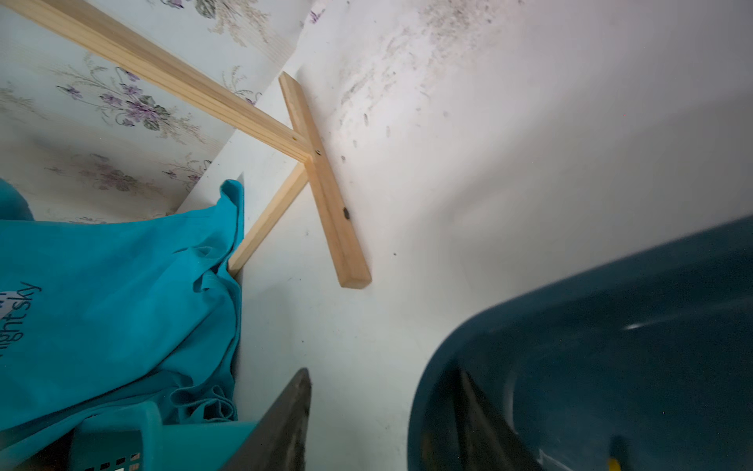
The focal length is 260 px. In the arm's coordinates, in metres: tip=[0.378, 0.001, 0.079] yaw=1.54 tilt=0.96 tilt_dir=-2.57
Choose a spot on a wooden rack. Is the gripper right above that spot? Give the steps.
Wooden rack: pixel (71, 18)
Where the gripper would land: (461, 360)
Gap right in the image ≈ -0.116 m
Gap up in the image ≈ 0.154 m
Image right, in the arm's axes = (cos(yaw), sin(yaw)) = (cos(1.54), sin(1.54)) = (0.031, 1.000)
Image up, in the arm's axes = (-sin(yaw), cos(yaw)) = (-1.000, 0.031)
Move = gap right * image right + gap up * image up = -0.116 * (0.031, 1.000) + 0.154 * (-1.000, 0.031) = (-0.158, -0.111) m
Target = tip + move = (0.378, 0.001) + (-0.158, -0.111) = (0.220, -0.110) m
Length of the move = sqrt((-0.158)^2 + (-0.111)^2) = 0.193 m
Lined up (within 0.02 m)? 0.193 >= 0.02, so no
